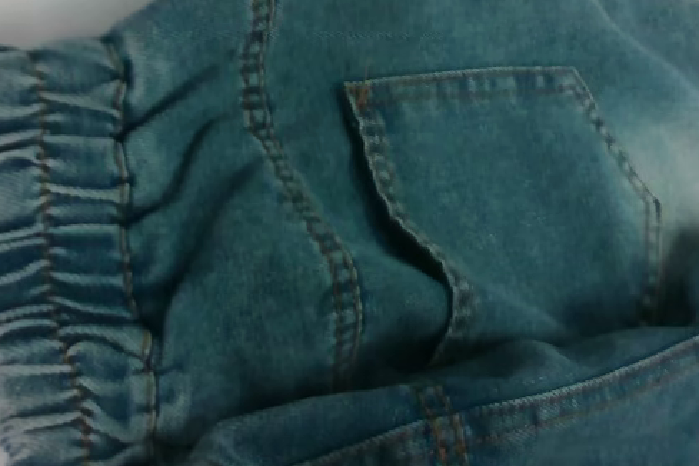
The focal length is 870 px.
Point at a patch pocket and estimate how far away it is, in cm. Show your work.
Pixel: (499, 167)
Opposite edges: (495, 69), (519, 315)
Size in the image = √((519 − 495)² + (315 − 69)²) = 247 px
Actual size ≈ 8.9 cm
Distance = focal length × actual size ÷ size in the image = 870 × 8.9 ÷ 247 = 31.3 cm
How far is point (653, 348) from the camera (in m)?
0.285
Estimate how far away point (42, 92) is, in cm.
20.7
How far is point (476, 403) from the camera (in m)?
0.244
